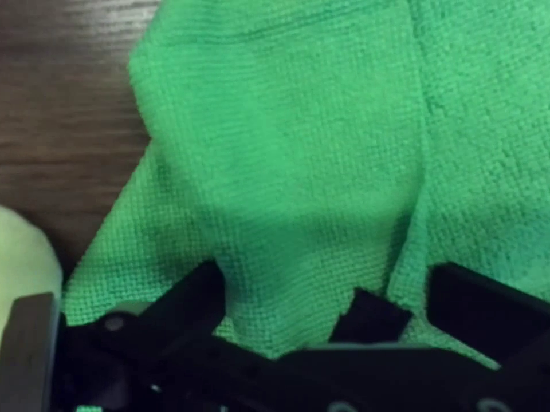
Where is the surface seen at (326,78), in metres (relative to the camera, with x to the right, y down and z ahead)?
(0.017, -0.043, 0.142)

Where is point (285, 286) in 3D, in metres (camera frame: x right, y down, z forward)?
(0.003, 0.027, 0.140)

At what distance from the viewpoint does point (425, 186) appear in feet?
0.48

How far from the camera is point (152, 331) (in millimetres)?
98

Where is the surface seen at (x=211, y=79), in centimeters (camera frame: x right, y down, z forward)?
(-2.0, -4.0, 13.3)

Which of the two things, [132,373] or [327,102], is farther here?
[327,102]

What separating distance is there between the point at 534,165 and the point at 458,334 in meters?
0.06

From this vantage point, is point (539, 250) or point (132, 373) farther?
point (539, 250)

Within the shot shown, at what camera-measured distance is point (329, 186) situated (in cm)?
14.5

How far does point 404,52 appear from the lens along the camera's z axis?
0.462ft

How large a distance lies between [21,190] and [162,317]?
0.284ft

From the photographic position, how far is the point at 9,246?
0.12 metres

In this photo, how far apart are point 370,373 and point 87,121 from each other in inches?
4.85

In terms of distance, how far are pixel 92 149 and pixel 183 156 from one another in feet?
0.14

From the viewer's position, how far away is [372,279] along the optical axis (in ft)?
0.49

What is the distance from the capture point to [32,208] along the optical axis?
0.496 ft

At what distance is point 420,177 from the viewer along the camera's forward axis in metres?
0.15

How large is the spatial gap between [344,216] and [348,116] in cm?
3.4

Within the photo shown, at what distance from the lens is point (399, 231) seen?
149mm

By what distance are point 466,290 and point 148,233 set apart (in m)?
0.10
